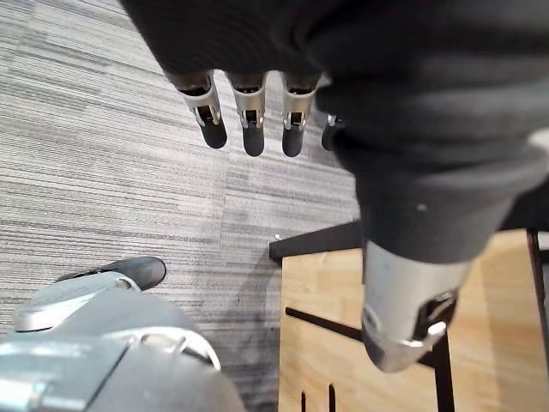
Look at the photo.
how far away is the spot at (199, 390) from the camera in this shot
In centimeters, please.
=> ~12.5 centimeters
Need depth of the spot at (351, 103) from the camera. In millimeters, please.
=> ~60 millimeters
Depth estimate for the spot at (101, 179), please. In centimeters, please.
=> ~53.0 centimeters
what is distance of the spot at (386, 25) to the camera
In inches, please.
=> ~1.8 inches
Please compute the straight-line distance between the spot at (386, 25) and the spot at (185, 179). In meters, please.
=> ~0.599 meters
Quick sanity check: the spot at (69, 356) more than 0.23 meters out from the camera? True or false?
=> false
